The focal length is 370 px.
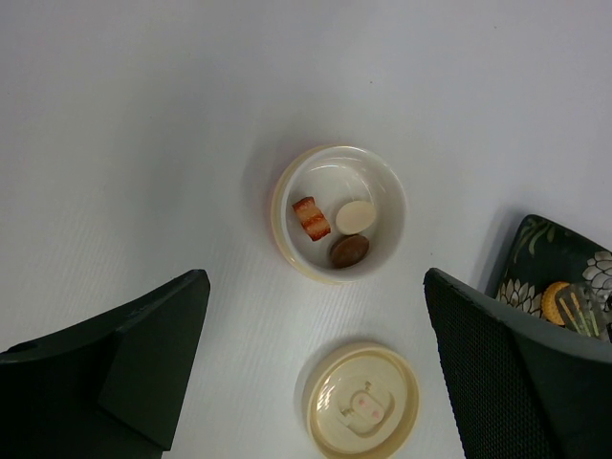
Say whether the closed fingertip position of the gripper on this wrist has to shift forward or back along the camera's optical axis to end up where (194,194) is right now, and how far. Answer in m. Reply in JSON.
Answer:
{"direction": "forward", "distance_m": 0.165}

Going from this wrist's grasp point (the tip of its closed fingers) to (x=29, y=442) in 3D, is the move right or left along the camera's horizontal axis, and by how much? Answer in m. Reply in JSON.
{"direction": "left", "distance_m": 0.050}

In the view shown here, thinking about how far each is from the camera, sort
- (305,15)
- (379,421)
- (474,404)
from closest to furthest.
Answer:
1. (474,404)
2. (305,15)
3. (379,421)

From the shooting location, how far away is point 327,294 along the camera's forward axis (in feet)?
1.15

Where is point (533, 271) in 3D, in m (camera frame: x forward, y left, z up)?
(0.408, -0.245, -0.045)

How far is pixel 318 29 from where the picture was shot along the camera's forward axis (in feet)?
1.12

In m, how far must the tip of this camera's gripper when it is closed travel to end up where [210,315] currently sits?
0.20

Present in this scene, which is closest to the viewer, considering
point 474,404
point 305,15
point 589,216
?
point 474,404

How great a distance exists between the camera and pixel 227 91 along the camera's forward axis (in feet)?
1.05

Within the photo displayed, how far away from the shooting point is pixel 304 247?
0.33m

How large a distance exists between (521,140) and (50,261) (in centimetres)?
46.9

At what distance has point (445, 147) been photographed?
1.254 ft

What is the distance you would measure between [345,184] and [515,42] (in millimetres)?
262

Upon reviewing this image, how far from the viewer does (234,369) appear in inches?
12.92

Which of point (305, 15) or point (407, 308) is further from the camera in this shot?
point (407, 308)

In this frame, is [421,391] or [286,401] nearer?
[286,401]

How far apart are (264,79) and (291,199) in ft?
0.36

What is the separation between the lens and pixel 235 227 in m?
0.33

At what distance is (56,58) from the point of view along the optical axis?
11.12 inches

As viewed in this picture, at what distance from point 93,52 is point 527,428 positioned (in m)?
0.35

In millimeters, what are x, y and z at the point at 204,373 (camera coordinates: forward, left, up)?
(321, 92, -124)

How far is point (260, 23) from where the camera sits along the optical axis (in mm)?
325

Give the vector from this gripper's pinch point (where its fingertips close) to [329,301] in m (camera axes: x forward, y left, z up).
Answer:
(0.202, -0.016, -0.048)

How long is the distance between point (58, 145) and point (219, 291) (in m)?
0.17

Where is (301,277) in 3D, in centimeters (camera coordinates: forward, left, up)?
(34.3, 0.8, -4.4)

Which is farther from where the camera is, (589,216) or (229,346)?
(589,216)

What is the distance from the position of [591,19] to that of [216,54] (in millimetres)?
437
